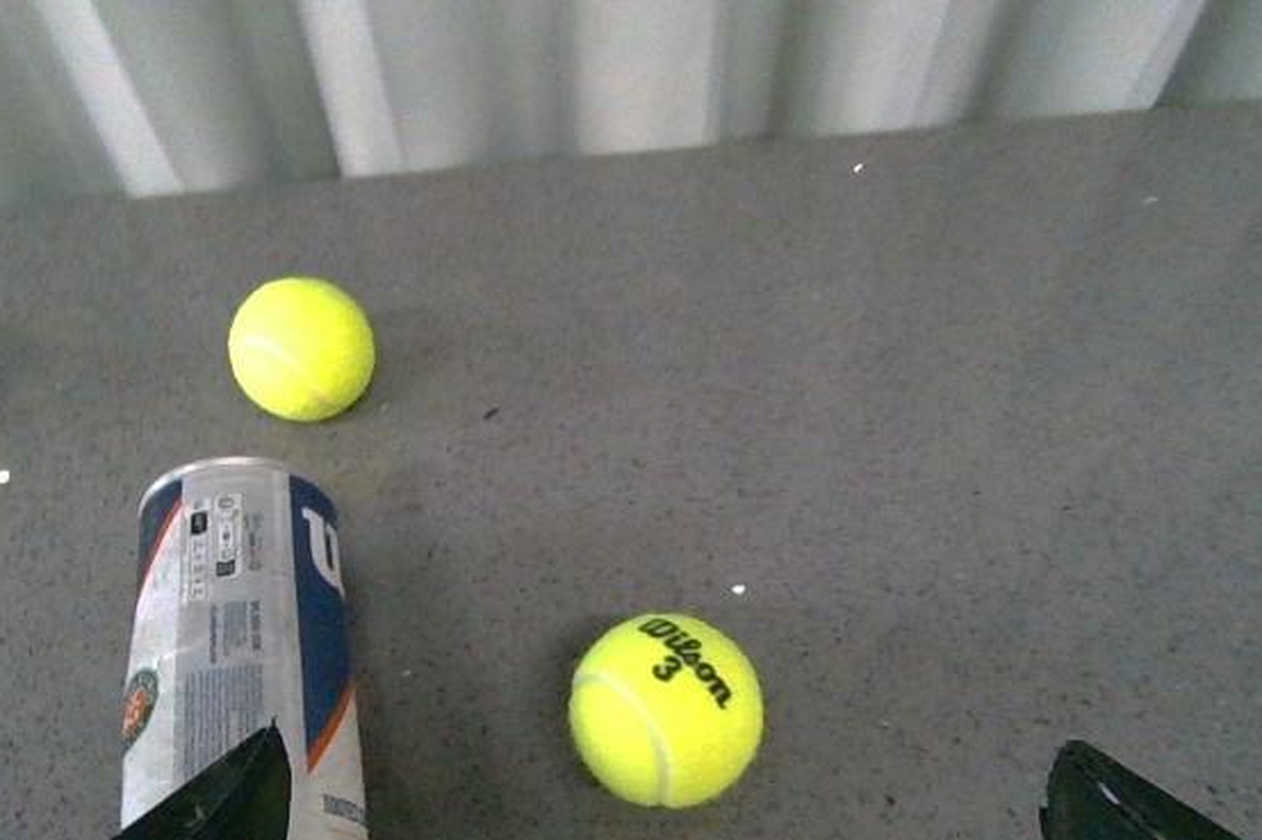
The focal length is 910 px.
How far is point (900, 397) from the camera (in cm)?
45.4
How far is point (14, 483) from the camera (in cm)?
44.1
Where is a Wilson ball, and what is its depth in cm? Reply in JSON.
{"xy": [666, 709], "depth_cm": 29.5}
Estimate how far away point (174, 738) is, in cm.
28.3
